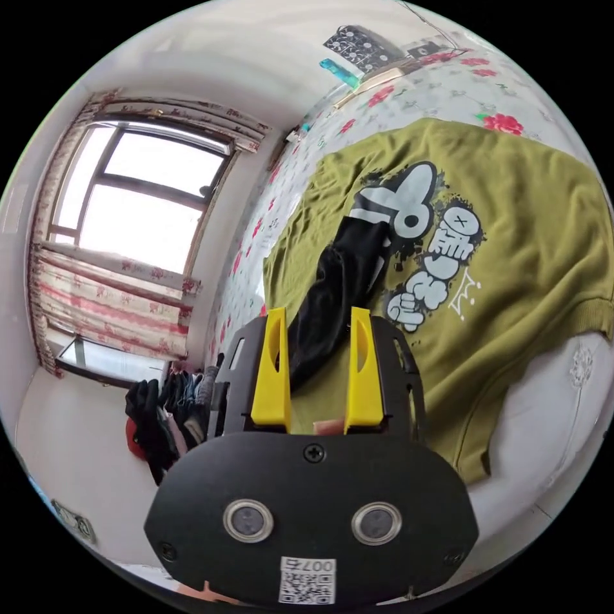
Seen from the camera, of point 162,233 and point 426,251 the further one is point 162,233.
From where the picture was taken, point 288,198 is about 0.76 m away.
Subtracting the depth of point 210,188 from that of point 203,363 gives 0.31 m.
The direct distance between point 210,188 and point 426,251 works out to 2.13 m.
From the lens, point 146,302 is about 1.29 m away.
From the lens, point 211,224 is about 1.51 m away.
